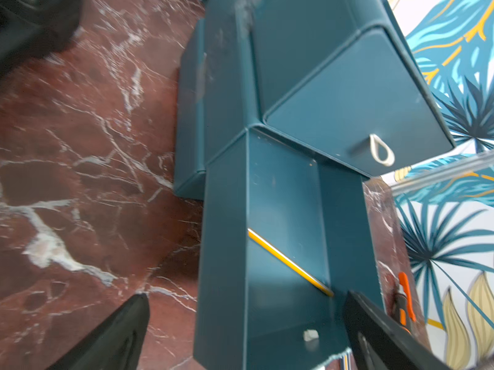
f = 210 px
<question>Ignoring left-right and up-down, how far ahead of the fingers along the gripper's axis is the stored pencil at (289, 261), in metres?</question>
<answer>0.099</answer>
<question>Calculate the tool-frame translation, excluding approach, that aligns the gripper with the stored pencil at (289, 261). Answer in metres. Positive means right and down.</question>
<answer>[0.045, 0.080]</answer>
